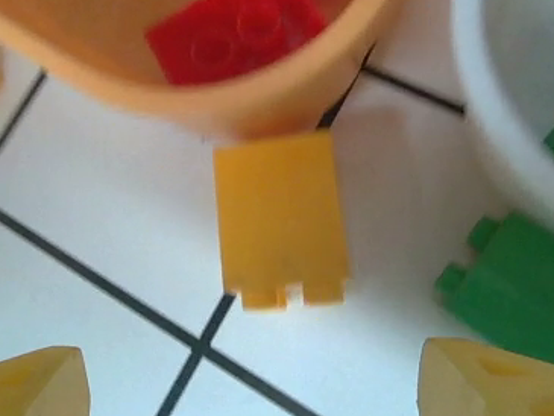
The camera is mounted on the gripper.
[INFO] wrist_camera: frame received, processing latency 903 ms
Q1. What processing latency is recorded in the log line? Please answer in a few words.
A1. 903 ms

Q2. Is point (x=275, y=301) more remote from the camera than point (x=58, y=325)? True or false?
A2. false

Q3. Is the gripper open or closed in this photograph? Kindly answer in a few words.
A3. The gripper is open.

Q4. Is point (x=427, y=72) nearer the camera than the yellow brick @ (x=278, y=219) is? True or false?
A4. false

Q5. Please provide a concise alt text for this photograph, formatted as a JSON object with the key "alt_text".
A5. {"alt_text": "A yellow-orange toy brick on a white tiled surface, with a green brick and parts of an orange container and a white container nearby."}

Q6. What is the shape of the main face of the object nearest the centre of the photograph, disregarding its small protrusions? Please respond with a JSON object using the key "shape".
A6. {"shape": "rectangle"}

